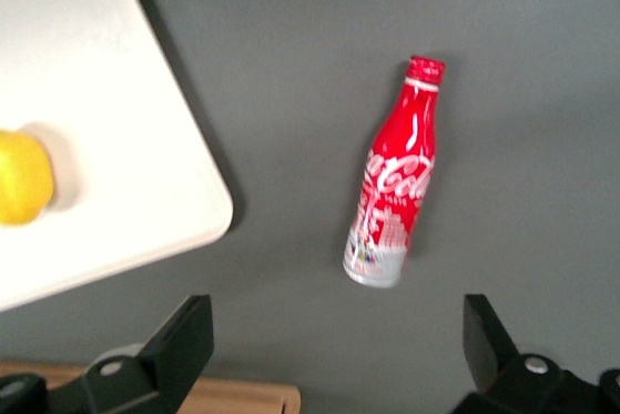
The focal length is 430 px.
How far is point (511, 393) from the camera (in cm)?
8.4
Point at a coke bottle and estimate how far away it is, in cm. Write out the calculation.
Position in the image: (396, 172)
Edges: (366, 285), (428, 58)
Apparent size = √((428 - 366)² + (285 - 58)²) = 235 px
Physical size ≈ 18.7 cm
Distance = focal length × physical size / apparent size = 430 × 18.7 / 235 = 34.2 cm
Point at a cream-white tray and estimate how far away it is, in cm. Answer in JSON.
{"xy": [101, 79], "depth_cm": 34.7}
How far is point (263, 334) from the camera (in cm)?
42.1
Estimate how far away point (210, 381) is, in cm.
43.2
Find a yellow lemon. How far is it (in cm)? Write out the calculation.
Position in the image: (21, 177)
Edges: (27, 134), (27, 223)
Apparent size = 223 - 134 = 89 px
Physical size ≈ 7.3 cm
Distance = focal length × physical size / apparent size = 430 × 7.3 / 89 = 35.3 cm
